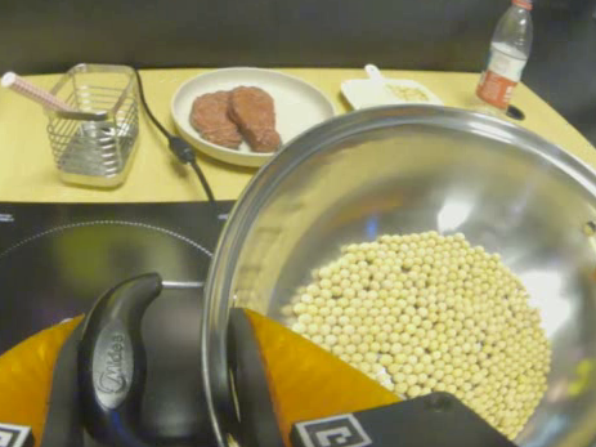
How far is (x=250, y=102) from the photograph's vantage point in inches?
20.87

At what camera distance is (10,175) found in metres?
0.388

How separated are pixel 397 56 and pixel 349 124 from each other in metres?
0.572

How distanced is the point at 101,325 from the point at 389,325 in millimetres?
166

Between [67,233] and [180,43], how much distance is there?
43.9 centimetres

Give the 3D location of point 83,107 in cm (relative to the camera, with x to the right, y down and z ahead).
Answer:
(-24.2, -14.7, 40.4)

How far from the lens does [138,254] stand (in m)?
0.297

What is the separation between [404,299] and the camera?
24.8 cm

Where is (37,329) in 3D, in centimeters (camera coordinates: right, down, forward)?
(-16.5, 9.1, 23.3)

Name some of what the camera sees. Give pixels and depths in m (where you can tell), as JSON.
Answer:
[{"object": "steel pot", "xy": [439, 186], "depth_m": 0.280}, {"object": "power cable", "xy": [173, 141]}, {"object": "wire basket", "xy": [94, 124]}, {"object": "black induction cooktop", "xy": [27, 264], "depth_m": 0.264}]

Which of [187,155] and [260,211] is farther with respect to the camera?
[187,155]

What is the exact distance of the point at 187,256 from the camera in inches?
12.05

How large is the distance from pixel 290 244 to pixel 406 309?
88 mm

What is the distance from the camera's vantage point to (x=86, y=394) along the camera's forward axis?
96mm

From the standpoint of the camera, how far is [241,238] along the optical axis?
0.166m

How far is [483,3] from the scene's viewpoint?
2.144 feet

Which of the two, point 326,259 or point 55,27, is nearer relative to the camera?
point 326,259
